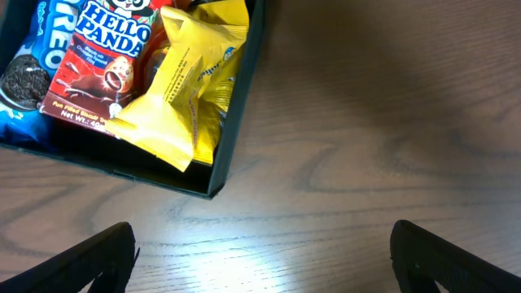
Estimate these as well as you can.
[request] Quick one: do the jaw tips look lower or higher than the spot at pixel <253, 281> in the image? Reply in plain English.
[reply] The jaw tips are higher in the image.
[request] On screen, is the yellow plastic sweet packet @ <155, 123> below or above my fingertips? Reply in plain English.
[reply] In the frame, the yellow plastic sweet packet @ <155, 123> is above the fingertips.
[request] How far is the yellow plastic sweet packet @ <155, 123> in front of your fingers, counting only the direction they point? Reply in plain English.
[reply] 10.4cm ahead.
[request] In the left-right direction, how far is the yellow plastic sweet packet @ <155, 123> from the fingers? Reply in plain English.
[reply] About 7.4cm to the left.
